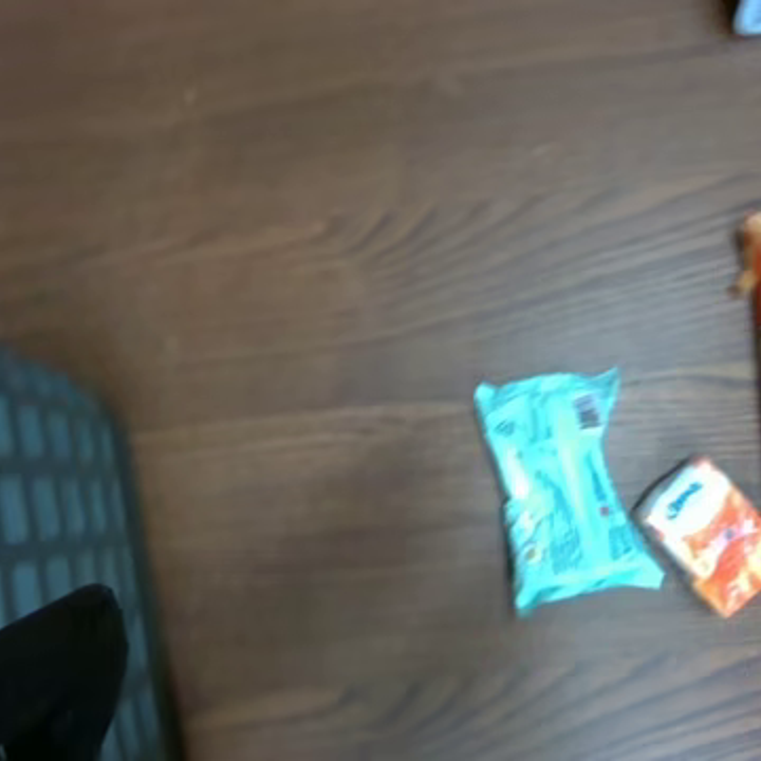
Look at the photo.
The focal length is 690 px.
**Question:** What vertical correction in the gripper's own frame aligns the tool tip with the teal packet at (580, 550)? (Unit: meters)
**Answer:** In gripper coordinates, the vertical correction needed to align with the teal packet at (580, 550) is 0.176 meters down.

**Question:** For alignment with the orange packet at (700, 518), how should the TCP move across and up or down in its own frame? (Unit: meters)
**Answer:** The gripper should go 0.123 meters right and 0.161 meters down.

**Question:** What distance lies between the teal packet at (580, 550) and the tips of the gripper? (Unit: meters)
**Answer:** Close to 0.293 meters.

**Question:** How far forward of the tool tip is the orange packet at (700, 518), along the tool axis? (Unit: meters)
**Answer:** About 0.235 meters, forward only.

